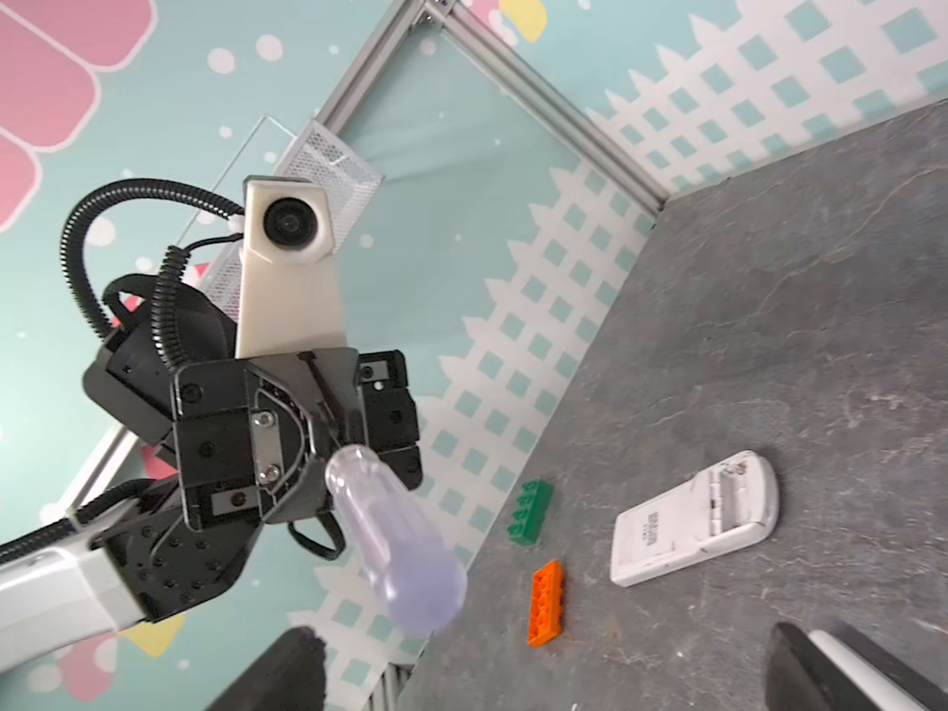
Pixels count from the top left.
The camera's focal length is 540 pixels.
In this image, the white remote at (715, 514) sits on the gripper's right.
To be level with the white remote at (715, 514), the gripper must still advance 21.6 centimetres.
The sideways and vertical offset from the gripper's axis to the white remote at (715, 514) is 11.8 centimetres right and 16.4 centimetres down.
